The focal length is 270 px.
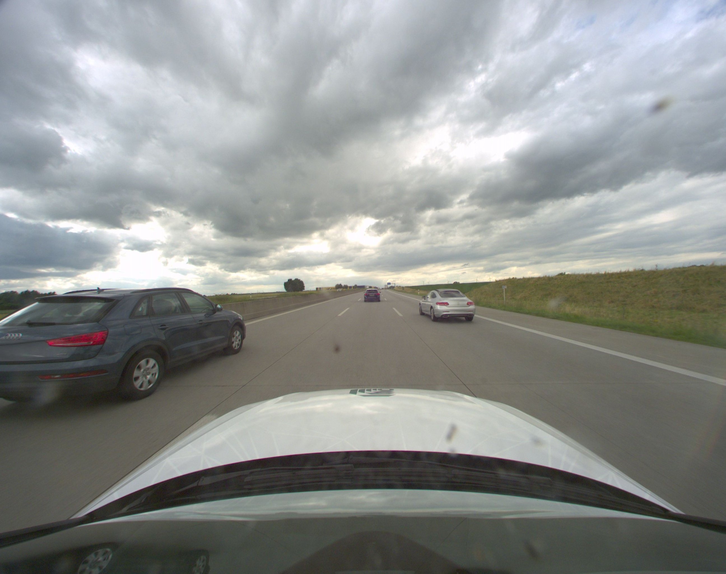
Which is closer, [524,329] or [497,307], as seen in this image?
[524,329]

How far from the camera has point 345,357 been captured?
6038mm

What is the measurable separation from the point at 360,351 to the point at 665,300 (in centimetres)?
3243

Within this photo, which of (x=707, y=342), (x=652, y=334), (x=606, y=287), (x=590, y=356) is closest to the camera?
(x=590, y=356)

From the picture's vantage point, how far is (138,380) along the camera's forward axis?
3801 mm

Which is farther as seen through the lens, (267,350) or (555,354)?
(267,350)

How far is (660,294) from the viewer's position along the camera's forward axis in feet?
85.5

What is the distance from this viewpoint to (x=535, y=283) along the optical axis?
161 ft

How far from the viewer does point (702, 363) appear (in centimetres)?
512

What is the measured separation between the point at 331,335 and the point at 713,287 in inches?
1324

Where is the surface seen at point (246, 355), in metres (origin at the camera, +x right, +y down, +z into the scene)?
(-2.83, 1.61, 6.33)

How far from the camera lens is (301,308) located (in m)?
21.0

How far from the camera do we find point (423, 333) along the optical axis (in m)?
8.99

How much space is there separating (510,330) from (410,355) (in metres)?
5.07

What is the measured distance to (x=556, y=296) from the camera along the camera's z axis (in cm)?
3811

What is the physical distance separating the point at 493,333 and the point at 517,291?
154 feet

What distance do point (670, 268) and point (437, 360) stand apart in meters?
39.0

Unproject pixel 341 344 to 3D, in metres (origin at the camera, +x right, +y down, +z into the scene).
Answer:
(-0.71, 1.57, 7.24)

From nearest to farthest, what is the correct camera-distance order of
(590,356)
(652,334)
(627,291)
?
(590,356) → (652,334) → (627,291)

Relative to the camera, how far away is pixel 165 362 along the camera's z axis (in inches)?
167

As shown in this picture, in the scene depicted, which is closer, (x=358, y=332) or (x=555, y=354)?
(x=555, y=354)

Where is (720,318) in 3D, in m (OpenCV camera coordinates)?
(22.57, 2.07, 17.38)

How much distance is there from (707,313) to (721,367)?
23342 millimetres
